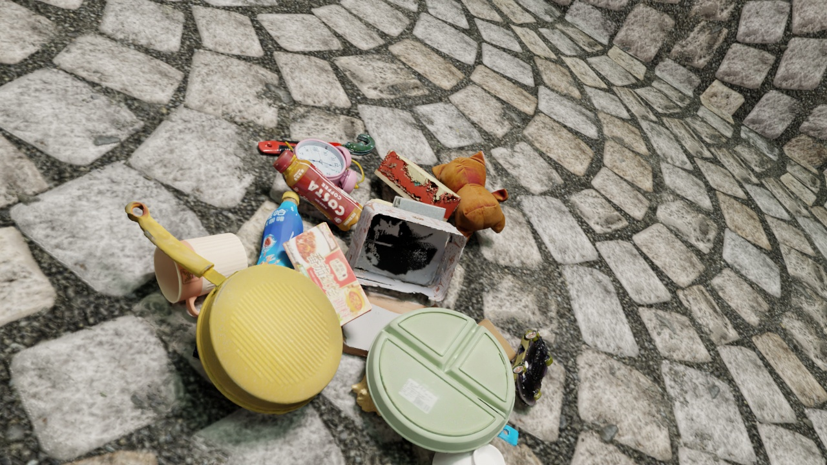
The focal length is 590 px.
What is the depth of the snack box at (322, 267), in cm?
89.8
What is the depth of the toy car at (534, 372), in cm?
102.6
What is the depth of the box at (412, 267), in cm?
99.6
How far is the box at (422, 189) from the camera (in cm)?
117.2
